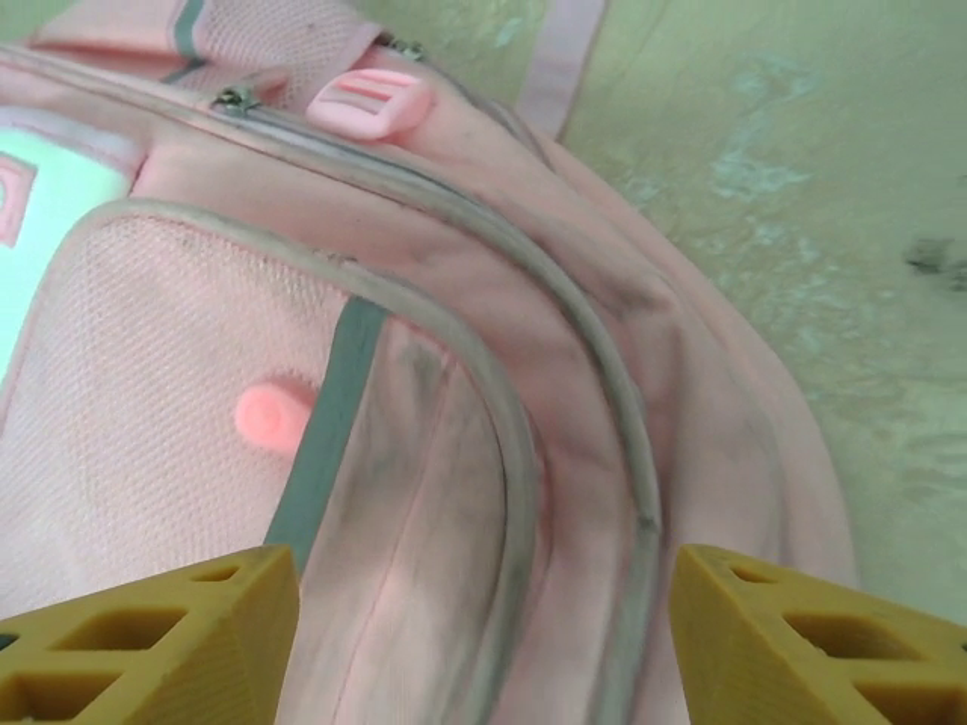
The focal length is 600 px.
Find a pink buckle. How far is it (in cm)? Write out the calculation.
Pixel: (370, 104)
Edges: (310, 104), (431, 104)
Apparent size = 431 − 310 = 121 px
Real size ≈ 3.7 cm
Depth = focal length × real size ÷ apparent size = 600 × 3.7 ÷ 121 = 18.3 cm
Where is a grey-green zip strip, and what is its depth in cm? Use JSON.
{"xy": [299, 512], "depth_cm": 12.3}
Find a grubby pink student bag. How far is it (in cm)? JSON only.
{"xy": [330, 313], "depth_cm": 13.3}
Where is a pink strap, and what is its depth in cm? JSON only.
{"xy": [565, 38], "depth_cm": 25.2}
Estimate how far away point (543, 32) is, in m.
0.257
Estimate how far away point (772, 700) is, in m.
0.063
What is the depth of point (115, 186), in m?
0.177
